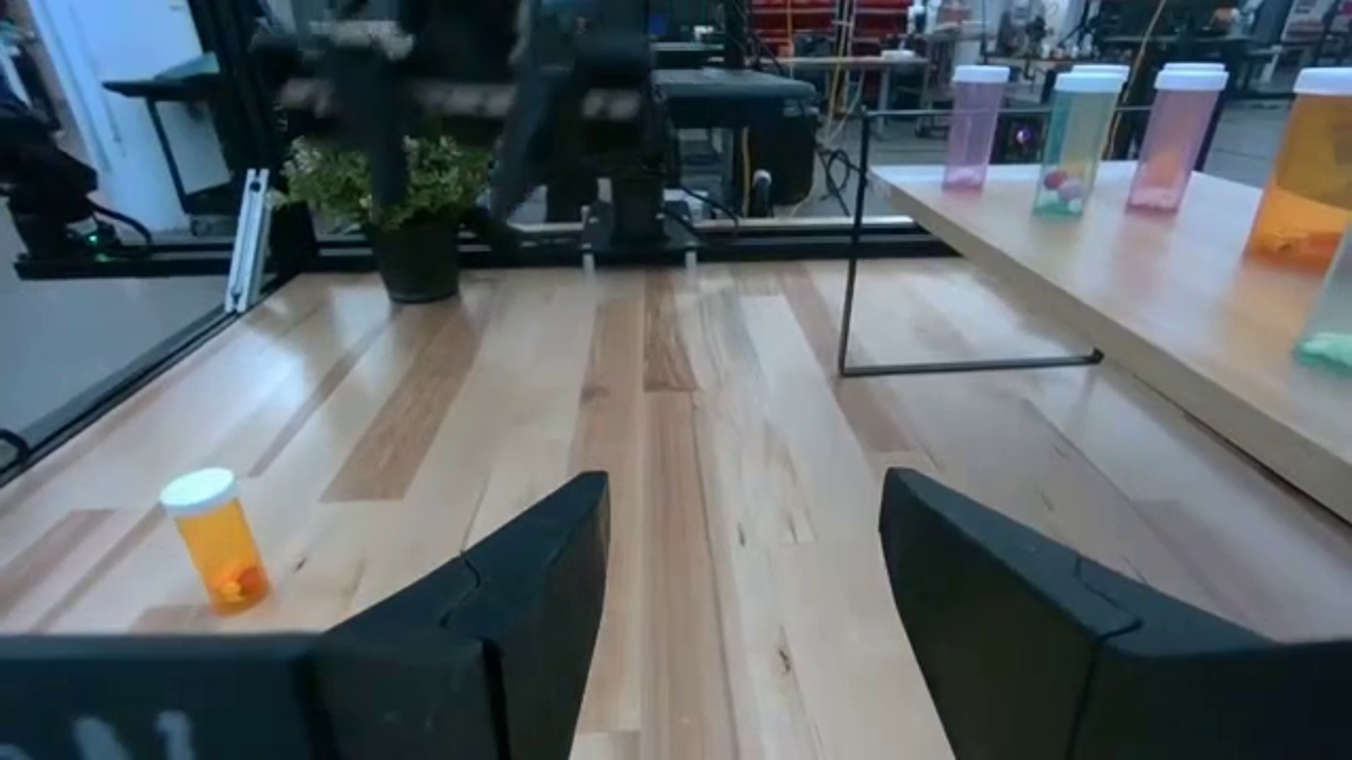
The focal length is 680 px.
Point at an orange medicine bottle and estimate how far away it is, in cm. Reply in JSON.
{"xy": [199, 499], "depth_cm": 27.4}
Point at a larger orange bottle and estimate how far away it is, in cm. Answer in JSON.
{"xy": [1302, 222], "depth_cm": 24.9}
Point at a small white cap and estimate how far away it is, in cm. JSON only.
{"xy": [983, 74], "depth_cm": 35.7}
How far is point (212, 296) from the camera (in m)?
0.67
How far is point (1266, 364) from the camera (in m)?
0.18
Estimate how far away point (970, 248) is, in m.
0.29
